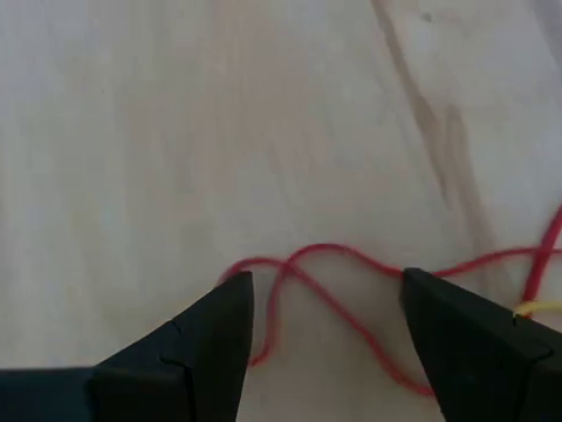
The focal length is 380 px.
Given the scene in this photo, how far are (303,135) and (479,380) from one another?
8.1 centimetres

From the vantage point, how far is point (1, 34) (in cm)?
14.0

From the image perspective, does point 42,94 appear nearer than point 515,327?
No

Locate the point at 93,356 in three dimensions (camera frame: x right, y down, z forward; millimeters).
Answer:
(-57, 44, 115)

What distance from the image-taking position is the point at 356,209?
0.372ft

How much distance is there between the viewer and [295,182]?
0.12m

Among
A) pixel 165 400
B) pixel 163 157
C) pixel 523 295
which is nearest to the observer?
pixel 165 400

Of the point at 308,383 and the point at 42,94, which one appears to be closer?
the point at 308,383

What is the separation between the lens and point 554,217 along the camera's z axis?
0.347ft

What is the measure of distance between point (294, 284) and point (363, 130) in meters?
0.05

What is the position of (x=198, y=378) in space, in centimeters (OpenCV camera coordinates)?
(-1.3, 2.7, 6.2)

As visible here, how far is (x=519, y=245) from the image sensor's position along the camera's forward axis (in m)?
0.11

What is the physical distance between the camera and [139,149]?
125mm

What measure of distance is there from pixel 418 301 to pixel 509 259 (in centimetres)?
3.4

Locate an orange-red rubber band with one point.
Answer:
(465, 266)

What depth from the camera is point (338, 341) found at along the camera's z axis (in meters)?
0.11

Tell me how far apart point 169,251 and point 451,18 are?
117 millimetres

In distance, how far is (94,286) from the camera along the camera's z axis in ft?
0.39
